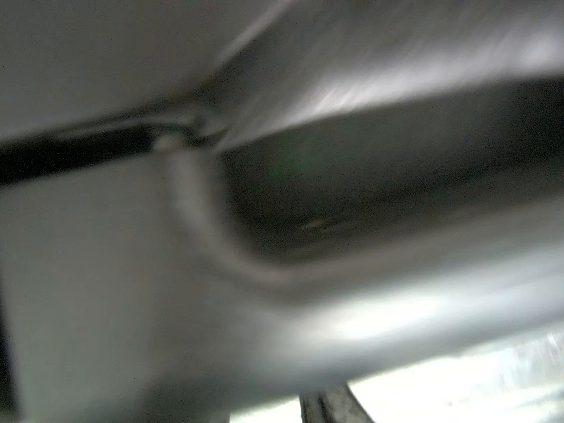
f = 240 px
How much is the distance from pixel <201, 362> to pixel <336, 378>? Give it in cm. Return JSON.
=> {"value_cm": 3}
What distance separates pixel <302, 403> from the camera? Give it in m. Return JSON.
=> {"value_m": 0.07}
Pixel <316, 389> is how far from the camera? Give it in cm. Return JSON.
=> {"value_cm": 6}
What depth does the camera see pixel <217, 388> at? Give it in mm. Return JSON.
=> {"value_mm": 53}
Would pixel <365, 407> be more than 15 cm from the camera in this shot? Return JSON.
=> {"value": true}
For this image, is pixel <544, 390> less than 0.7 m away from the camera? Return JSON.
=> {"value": true}
